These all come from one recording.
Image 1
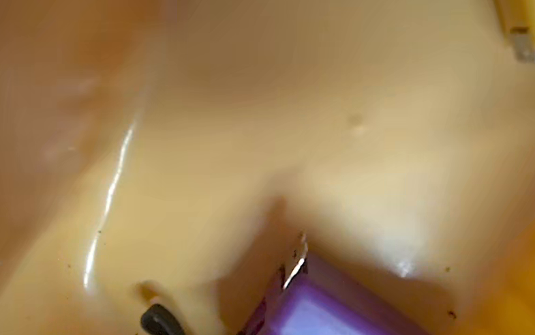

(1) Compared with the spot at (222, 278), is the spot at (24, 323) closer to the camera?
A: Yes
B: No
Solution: A
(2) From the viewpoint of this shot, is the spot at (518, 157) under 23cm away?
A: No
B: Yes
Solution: B
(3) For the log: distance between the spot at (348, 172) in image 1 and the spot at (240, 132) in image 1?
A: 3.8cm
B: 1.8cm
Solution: A
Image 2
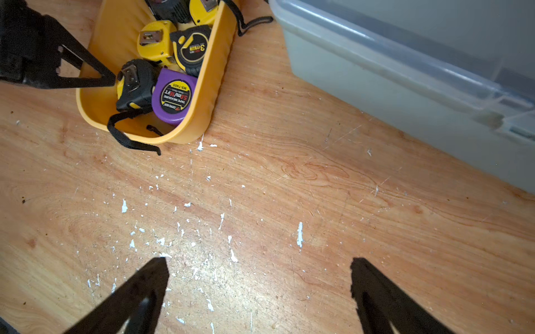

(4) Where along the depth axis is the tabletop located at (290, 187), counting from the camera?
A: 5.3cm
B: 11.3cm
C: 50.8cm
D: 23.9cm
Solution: D
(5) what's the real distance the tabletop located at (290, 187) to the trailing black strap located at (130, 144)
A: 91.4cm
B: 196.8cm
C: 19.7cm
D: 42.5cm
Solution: C
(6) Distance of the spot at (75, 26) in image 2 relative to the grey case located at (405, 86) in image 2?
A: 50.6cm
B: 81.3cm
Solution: A
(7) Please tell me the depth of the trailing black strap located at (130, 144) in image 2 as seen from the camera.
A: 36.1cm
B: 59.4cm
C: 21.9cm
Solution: C
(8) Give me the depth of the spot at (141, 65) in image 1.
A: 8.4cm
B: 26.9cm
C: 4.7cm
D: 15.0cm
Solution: D
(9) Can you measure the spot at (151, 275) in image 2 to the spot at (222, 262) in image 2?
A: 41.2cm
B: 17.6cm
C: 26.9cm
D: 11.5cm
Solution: B
